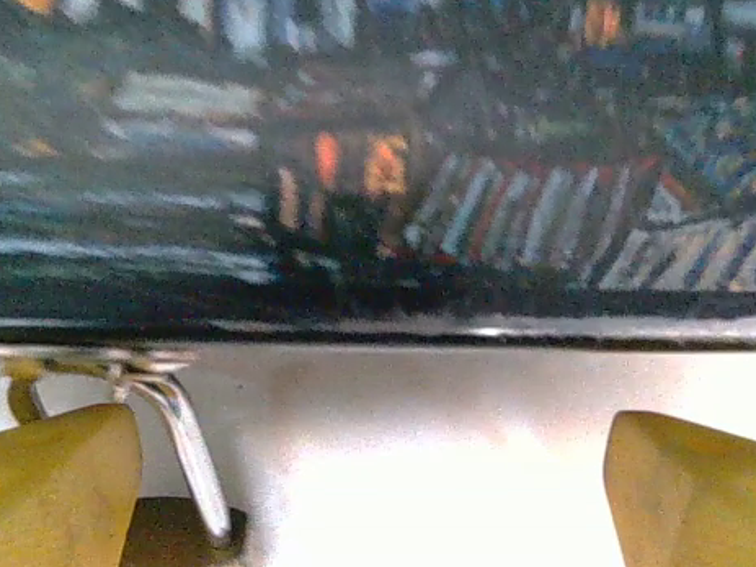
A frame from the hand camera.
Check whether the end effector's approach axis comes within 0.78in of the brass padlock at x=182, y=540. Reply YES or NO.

NO

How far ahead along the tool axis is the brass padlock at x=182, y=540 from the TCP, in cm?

0.8

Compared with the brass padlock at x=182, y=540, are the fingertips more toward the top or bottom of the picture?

top

